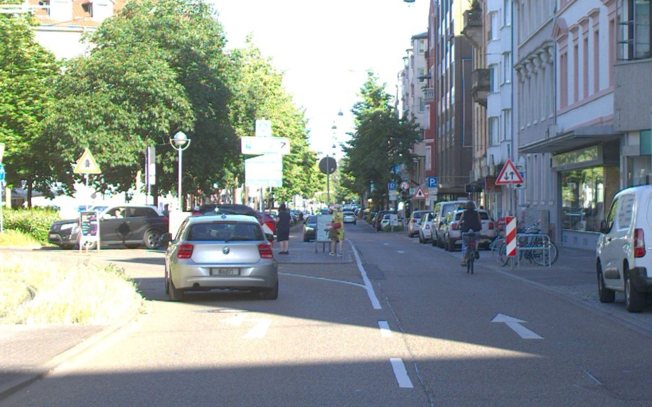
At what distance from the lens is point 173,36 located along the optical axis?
2935 inches

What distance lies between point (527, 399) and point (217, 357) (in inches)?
184

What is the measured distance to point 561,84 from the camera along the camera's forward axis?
7849 cm

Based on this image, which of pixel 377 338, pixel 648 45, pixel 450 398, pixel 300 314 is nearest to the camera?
pixel 450 398

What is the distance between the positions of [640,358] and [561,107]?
60.1m

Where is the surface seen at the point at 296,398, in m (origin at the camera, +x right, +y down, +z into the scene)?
(-0.23, 1.52, 14.68)

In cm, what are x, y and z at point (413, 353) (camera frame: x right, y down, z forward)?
(89, 152, 1897)

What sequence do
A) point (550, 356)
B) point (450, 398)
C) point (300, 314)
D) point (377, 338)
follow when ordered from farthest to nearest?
point (300, 314) → point (377, 338) → point (550, 356) → point (450, 398)

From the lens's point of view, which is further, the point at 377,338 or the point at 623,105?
the point at 623,105

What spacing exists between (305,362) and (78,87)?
57.9 metres

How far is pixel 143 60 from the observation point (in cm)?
7264

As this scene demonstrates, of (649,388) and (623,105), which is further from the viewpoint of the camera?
(623,105)

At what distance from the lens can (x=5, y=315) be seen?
2497 centimetres

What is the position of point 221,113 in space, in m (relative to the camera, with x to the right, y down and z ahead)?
(-4.33, -3.71, 77.29)

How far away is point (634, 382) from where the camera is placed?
54.3 feet

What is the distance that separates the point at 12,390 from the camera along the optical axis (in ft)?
48.9

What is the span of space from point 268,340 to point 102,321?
336 cm

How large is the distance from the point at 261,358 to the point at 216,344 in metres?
1.87

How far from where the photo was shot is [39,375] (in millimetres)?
16454

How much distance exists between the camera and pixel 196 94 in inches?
2876

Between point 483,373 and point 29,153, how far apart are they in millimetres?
64877

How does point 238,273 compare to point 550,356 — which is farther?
point 238,273

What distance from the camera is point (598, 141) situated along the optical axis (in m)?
64.9
